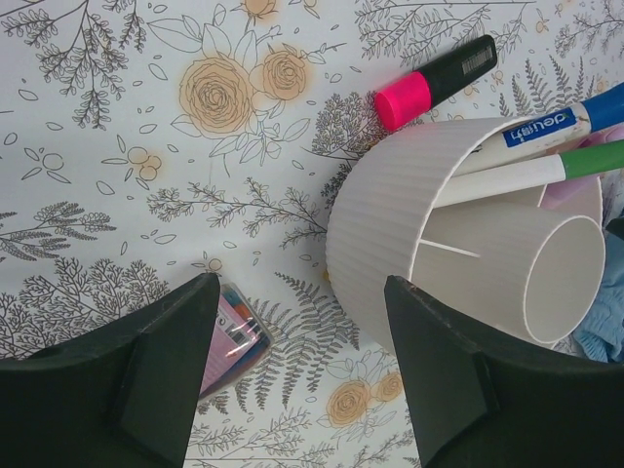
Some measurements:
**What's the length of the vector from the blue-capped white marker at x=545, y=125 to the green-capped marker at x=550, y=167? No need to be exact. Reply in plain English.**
0.02 m or so.

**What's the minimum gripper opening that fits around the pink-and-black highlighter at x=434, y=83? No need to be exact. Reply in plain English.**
Probably around 0.03 m.

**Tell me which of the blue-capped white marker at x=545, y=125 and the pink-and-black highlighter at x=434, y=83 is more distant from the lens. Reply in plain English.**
The pink-and-black highlighter, I'd say.

